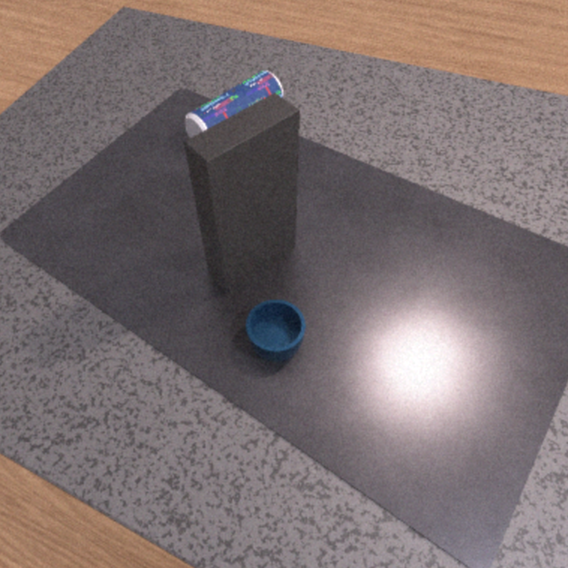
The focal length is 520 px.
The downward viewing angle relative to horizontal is 56 deg.
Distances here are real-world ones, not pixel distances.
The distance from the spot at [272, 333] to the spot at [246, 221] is 114 mm.
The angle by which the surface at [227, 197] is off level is 90 deg.
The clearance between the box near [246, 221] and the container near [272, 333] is 46 mm.
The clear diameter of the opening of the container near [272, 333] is 49 mm.
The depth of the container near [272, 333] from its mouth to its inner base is 23 mm.
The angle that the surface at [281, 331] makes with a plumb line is 90 deg.
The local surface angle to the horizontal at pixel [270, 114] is 1 deg.
